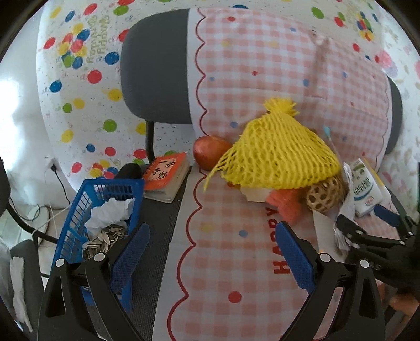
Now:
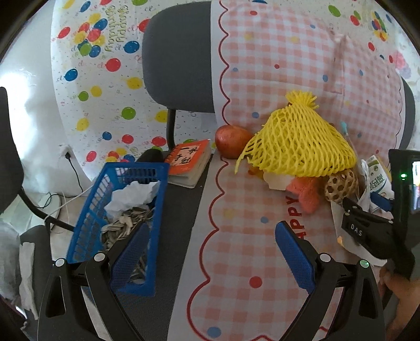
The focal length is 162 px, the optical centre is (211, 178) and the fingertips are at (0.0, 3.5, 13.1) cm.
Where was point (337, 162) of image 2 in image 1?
[317, 171]
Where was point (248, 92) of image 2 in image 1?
[226, 101]
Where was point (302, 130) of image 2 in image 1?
[279, 139]
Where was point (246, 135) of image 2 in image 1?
[224, 145]
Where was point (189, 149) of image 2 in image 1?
[167, 162]
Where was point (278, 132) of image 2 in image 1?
[254, 142]
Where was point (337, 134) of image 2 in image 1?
[319, 141]
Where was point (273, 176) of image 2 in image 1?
[250, 189]
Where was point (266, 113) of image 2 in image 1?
[244, 122]
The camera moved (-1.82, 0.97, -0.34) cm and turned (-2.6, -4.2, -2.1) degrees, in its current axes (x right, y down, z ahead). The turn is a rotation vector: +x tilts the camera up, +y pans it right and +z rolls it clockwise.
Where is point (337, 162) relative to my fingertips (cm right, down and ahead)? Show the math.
In image 1: (317, 171)
Lens distortion: too large to triangulate
Depth by eye ≈ 16.4 cm
Right of the camera ≈ 16.5 cm
Down from the camera ≈ -2.2 cm
Offset = (right, down, depth) - fingertips = (16.5, -2.2, 16.4) - (0.0, 3.5, 13.1) = (16.5, -5.7, 3.3) cm
If I closed now, would that point be between the fingertips? no
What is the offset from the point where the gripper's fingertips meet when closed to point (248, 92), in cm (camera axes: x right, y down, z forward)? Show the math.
In image 1: (226, 101)
Lens distortion: too large to triangulate
Depth by eye ≈ 27.2 cm
Right of the camera ≈ 7.2 cm
Down from the camera ≈ -16.4 cm
Offset = (right, down, depth) - fingertips = (7.2, -16.4, 27.2) - (0.0, 3.5, 13.1) = (7.2, -19.9, 14.1) cm
If I closed now, would that point be between the fingertips? no
